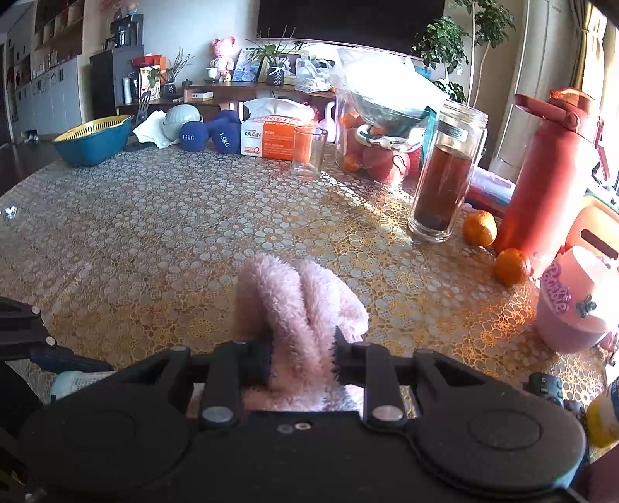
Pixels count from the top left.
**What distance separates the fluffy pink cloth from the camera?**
0.111 m

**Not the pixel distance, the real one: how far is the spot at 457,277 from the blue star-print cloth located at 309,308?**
not in the image

